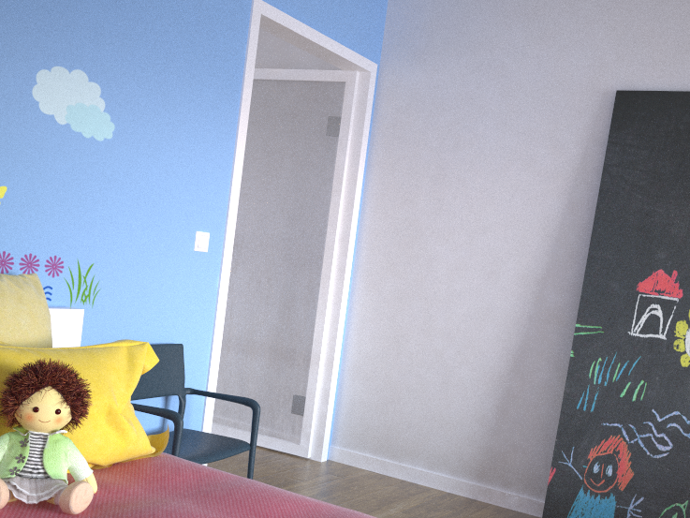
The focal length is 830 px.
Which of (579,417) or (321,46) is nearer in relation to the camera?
(579,417)

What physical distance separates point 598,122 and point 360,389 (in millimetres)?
1810

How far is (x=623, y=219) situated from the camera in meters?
3.64

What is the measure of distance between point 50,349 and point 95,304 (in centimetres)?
86

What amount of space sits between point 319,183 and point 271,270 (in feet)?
1.81

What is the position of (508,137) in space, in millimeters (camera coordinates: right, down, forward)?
(800, -593, 4056)

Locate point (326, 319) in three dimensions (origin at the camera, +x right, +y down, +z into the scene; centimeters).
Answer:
(-10, 33, 442)

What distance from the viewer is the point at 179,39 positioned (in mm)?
3245

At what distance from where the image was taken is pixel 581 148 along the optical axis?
12.6 feet

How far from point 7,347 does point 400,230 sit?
8.31 ft

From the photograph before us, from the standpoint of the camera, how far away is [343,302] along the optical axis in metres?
4.40

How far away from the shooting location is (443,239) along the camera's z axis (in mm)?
4203

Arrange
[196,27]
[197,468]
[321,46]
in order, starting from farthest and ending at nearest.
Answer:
[321,46] > [196,27] > [197,468]

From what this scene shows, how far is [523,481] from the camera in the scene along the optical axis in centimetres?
388

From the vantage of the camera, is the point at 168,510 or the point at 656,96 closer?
the point at 168,510

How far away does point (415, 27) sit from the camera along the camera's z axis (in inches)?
172

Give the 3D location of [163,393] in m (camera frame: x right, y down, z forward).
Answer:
(-0.70, 0.53, 3.24)

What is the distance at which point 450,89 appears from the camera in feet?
13.9

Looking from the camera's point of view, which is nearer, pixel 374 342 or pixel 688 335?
pixel 688 335

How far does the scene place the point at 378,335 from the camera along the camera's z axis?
14.3 feet

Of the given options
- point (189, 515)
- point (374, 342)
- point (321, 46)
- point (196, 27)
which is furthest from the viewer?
point (374, 342)

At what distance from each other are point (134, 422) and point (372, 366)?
2.23 meters

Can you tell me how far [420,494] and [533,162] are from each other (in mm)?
1700
